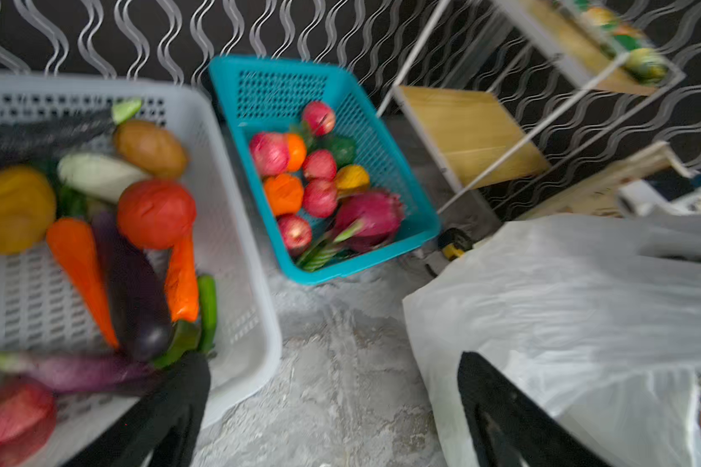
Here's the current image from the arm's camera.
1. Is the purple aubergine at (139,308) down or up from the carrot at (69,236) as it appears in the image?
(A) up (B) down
B
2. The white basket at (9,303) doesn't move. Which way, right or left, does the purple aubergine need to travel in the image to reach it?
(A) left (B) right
A
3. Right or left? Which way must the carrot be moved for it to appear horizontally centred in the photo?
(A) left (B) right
B
